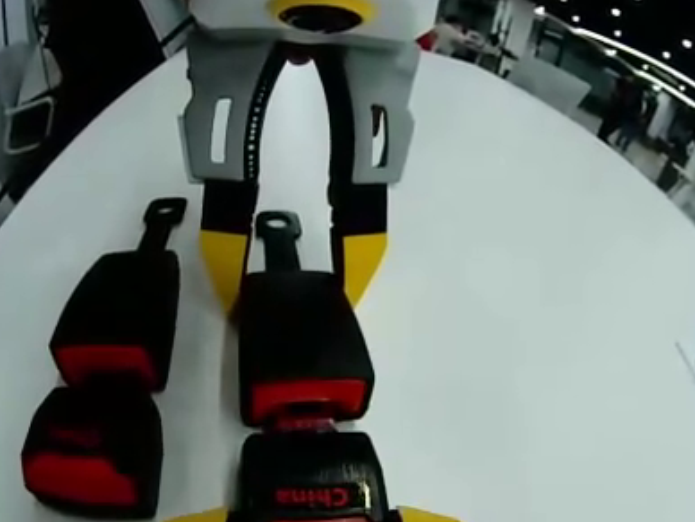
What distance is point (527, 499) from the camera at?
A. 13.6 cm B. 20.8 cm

A

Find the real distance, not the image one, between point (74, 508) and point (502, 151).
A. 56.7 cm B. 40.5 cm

A

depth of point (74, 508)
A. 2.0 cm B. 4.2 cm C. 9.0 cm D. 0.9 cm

C

